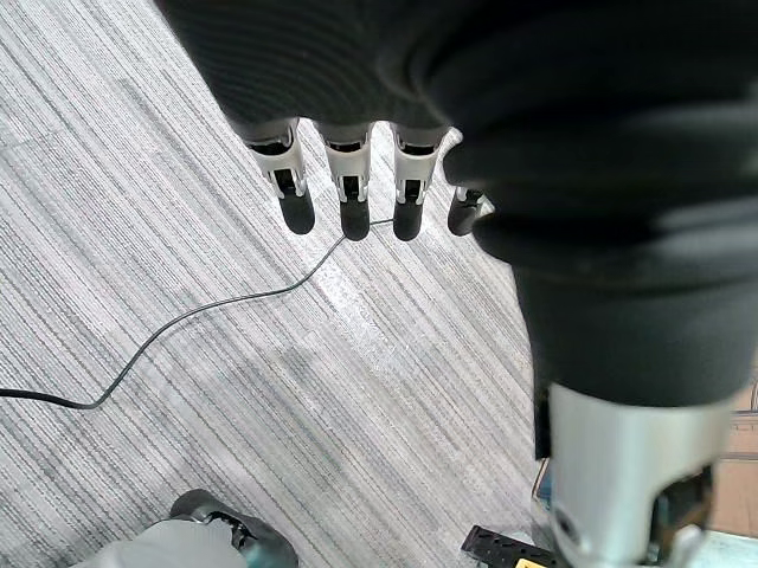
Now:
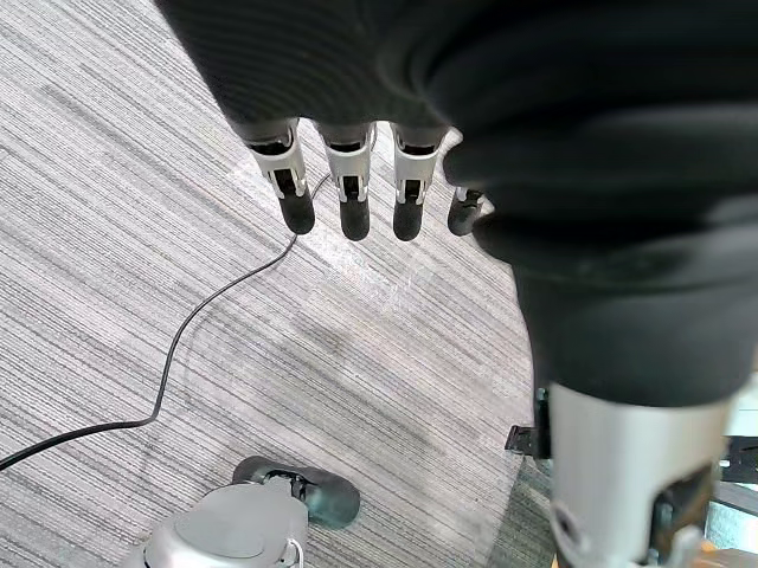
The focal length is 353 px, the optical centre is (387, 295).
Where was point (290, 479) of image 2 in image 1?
[232, 526]
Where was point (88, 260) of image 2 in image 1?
[105, 246]
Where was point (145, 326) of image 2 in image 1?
[137, 323]
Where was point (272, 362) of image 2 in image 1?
[251, 393]
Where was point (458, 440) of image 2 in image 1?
[416, 527]
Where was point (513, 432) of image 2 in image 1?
[473, 532]
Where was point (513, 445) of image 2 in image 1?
[471, 547]
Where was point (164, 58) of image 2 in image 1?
hidden
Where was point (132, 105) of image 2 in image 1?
[197, 118]
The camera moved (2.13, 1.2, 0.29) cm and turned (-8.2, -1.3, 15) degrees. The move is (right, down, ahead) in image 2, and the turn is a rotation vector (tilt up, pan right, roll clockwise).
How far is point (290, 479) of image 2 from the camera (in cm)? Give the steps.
In image 1: (232, 526)
Lens distortion: small
Corrected for the turn = (232, 526) rotated by (8.2, 1.3, -15) degrees = (306, 486)
Shift in x = 306 - 290 = 16 px
Pixels from centre = 306 - 387 = -81 px
Depth = (focal length · move right - pixels from centre · move ahead) / shift = (353 · 2.13 - (-81) · 0.29) / 16 = (751.89 - (-23.49)) / 16 = 775.38 / 16 = 48.5 cm
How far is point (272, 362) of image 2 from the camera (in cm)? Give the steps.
In image 1: (251, 393)
Lens distortion: small
Corrected for the turn = (251, 393) rotated by (8.2, 1.3, -15) degrees = (287, 369)
Shift in x = 287 - 272 = 15 px
Pixels from centre = 287 - 387 = -100 px
Depth = (focal length · move right - pixels from centre · move ahead) / shift = (353 · 2.13 - (-100) · 0.29) / 15 = (751.89 - (-29)) / 15 = 780.89 / 15 = 52.1 cm
